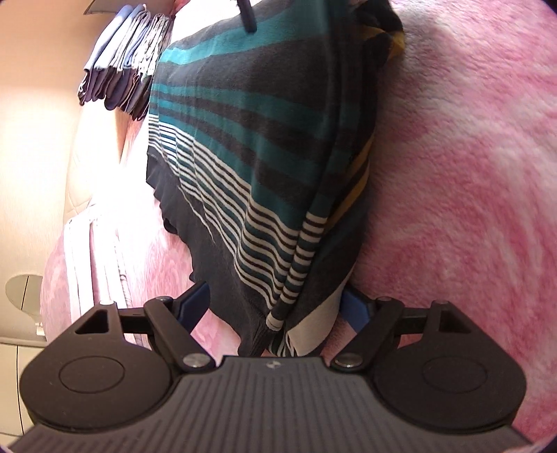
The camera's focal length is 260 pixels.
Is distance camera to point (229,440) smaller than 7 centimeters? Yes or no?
Yes
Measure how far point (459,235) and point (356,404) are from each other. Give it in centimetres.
Around 9.9 centimeters, point to point.
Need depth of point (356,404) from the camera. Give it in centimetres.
Close to 4.6 centimeters.
